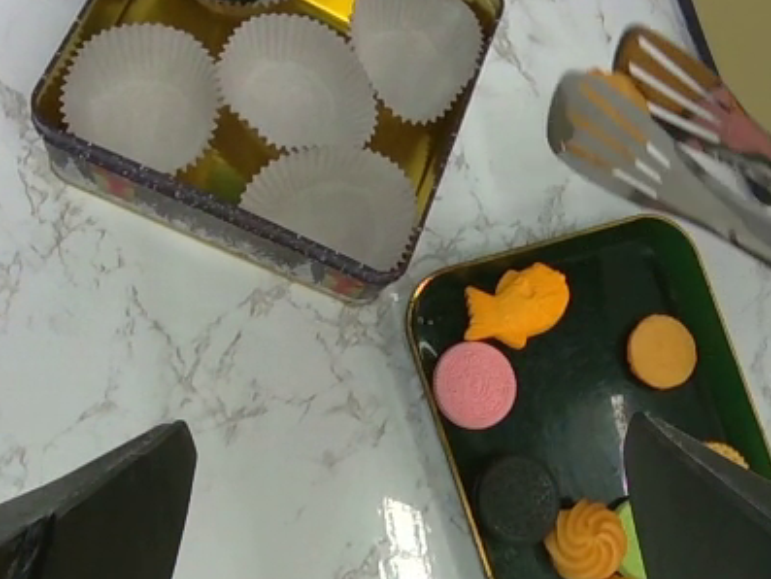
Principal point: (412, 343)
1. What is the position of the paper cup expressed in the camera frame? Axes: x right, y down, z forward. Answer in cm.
-6.1, -13.2, 37.6
